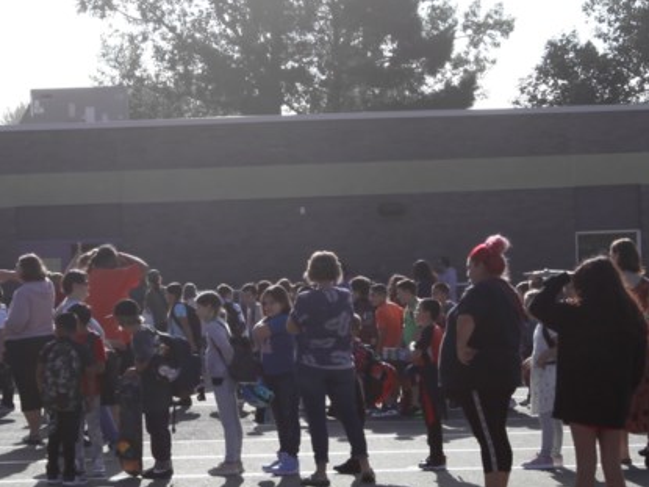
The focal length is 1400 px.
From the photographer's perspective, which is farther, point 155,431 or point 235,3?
point 235,3

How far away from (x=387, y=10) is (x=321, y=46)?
289 centimetres

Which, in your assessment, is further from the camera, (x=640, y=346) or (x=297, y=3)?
(x=297, y=3)

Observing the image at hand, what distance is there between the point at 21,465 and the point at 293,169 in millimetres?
22323

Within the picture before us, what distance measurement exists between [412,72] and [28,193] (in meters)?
21.7

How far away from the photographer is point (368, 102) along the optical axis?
53.2 meters

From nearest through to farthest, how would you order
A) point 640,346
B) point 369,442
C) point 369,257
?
point 640,346
point 369,442
point 369,257

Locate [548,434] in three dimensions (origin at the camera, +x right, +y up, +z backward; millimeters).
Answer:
(2033, -1738, -12824)

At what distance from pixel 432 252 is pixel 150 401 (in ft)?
76.6

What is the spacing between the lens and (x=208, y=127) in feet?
116

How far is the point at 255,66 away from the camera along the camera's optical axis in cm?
5236

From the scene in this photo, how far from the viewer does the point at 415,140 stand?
35608 millimetres

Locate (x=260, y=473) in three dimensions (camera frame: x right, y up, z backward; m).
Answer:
(-0.59, -2.13, -12.89)

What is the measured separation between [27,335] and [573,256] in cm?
2416

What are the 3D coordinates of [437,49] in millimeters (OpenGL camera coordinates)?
(4137, 7147, -52943)

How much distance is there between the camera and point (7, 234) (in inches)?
1367

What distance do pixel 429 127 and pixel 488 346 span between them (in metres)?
26.1

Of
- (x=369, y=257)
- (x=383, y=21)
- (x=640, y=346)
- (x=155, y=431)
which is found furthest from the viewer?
(x=383, y=21)

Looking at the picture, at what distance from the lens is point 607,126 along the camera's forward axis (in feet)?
120

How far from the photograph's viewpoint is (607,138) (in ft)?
120

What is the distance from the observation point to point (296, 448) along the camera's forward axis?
41.2 ft

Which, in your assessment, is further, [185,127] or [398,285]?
[185,127]

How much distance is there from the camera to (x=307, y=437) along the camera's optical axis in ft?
54.0
